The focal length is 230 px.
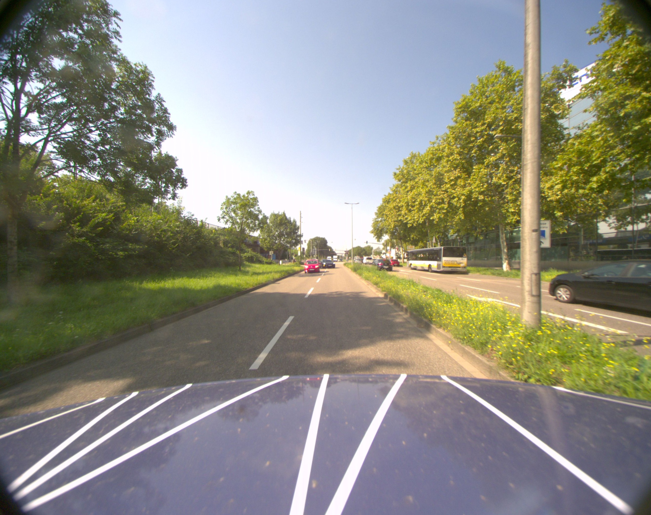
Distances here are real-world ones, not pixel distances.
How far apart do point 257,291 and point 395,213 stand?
91.5 ft

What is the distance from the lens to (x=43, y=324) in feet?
18.3

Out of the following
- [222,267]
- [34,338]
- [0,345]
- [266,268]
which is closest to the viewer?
[0,345]

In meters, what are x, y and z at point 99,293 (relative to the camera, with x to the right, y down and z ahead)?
(-8.27, 1.22, 8.31)

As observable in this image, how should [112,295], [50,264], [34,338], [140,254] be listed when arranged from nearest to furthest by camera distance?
[34,338], [112,295], [50,264], [140,254]

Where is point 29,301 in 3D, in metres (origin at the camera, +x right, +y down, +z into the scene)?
(-8.40, 1.17, 6.46)

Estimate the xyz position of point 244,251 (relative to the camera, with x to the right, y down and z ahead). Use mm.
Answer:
(-11797, -1183, 32913)

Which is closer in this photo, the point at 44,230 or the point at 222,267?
the point at 44,230

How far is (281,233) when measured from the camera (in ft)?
118

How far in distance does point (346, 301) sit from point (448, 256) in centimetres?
1695

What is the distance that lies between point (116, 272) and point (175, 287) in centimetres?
341

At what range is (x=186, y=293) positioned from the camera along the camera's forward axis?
9150 mm

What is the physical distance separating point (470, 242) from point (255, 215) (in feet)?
161

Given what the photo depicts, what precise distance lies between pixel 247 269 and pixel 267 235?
12131 millimetres

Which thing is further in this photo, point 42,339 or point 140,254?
point 140,254

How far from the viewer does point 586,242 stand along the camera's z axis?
63.6 meters

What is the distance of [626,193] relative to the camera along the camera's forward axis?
10.2 m

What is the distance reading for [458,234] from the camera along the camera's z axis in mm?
30977

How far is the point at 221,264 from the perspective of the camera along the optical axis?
2217 centimetres

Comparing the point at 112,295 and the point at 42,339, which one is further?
the point at 112,295

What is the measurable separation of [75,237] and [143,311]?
742 cm

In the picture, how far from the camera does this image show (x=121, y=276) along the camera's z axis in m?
11.0

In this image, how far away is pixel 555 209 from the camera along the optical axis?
53.9ft
